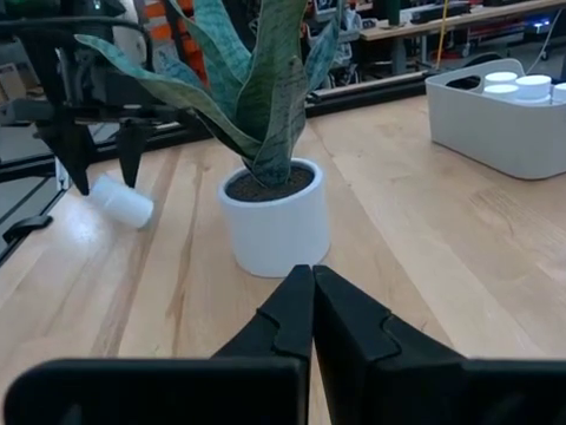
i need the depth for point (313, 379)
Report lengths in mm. Approximately 243 mm.
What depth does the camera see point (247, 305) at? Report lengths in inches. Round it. Estimated at 12 in.
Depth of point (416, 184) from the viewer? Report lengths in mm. Roughly 445 mm from the viewpoint.
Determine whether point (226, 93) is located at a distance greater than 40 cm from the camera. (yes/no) No
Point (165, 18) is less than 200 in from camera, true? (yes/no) Yes
